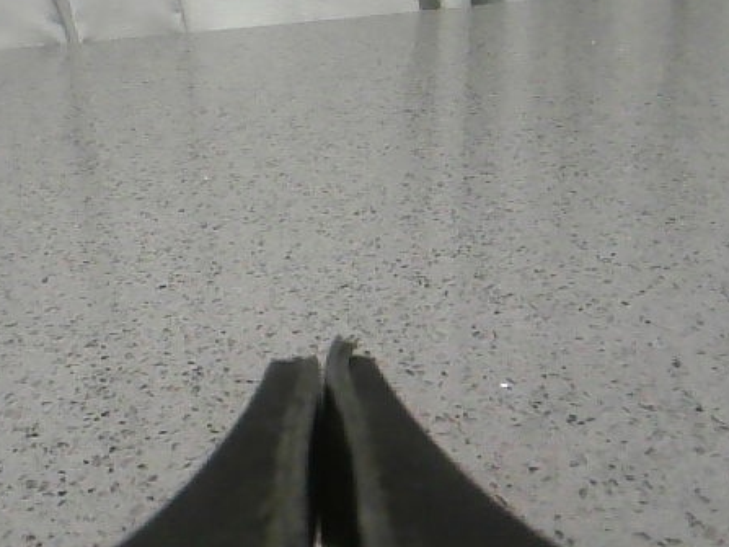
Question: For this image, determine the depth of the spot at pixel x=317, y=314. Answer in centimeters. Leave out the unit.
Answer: 27.1

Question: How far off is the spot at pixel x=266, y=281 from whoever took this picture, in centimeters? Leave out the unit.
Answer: 29.2

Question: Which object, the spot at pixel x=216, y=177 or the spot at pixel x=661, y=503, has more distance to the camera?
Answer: spot at pixel x=216, y=177

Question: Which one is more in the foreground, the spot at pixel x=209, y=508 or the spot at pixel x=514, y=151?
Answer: spot at pixel x=209, y=508

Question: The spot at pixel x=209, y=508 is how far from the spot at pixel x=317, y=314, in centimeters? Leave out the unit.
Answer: 19.5

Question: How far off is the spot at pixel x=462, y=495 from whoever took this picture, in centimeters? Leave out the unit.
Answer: 8.1

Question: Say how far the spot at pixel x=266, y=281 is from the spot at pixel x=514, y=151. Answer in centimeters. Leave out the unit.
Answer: 15.5

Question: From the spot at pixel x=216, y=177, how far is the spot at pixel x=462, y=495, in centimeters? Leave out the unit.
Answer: 31.6

